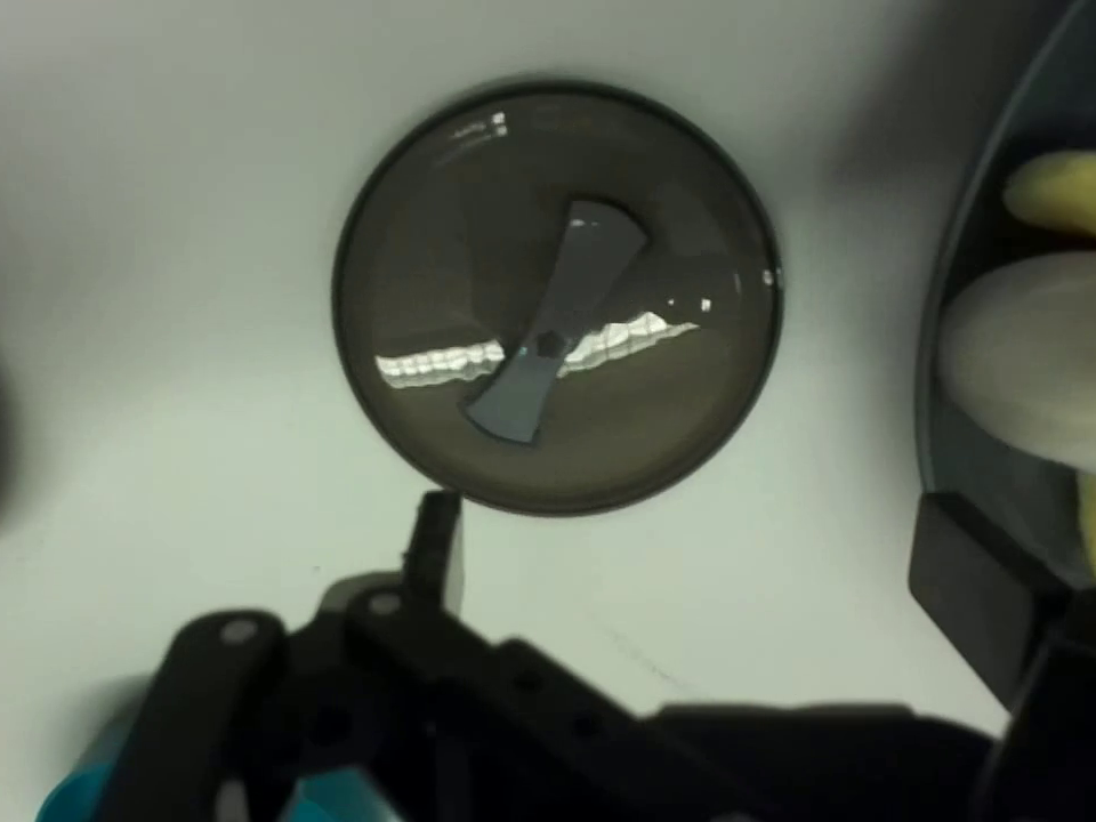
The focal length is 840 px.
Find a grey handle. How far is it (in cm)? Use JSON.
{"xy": [602, 243], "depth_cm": 19.5}
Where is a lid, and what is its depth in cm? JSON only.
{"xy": [561, 295], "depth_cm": 19.8}
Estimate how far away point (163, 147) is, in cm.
20.6
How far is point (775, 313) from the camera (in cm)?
20.5
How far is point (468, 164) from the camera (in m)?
0.196
